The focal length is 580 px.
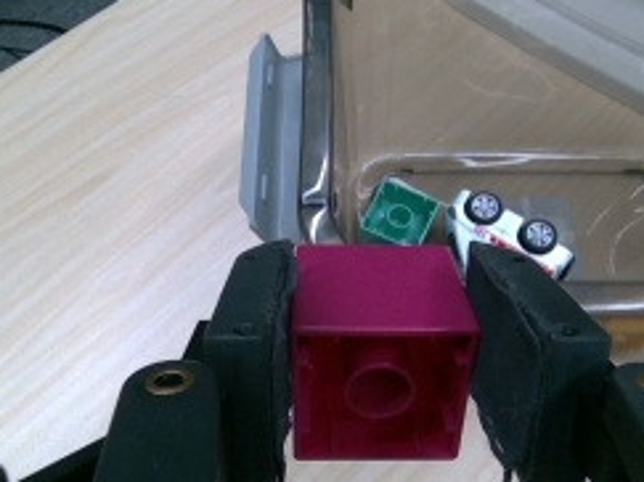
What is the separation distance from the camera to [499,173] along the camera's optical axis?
0.333 meters

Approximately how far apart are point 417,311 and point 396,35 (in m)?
0.330

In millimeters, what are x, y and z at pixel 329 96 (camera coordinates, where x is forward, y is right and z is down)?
(201, 3, -50)

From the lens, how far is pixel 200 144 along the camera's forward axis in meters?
0.349

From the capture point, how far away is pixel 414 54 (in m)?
0.380

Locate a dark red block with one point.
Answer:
(377, 366)

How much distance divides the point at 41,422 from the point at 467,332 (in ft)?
0.829

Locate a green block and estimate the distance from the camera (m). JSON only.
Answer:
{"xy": [398, 215], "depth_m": 0.300}

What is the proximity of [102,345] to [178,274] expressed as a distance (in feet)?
0.173

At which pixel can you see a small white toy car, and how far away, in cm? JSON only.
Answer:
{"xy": [507, 226], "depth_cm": 26.6}

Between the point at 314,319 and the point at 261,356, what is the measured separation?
0.019m

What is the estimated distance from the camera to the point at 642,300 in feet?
0.524

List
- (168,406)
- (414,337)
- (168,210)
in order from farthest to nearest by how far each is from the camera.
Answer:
(168,210)
(414,337)
(168,406)

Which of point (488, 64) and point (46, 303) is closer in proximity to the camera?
point (46, 303)

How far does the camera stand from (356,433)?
0.095 m

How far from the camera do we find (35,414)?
276 mm

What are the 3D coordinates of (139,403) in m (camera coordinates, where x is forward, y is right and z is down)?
(0.065, -0.021, 0.019)

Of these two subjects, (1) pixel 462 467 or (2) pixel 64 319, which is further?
(2) pixel 64 319

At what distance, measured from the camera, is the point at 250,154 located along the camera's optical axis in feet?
0.684

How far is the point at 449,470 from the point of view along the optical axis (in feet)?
0.854
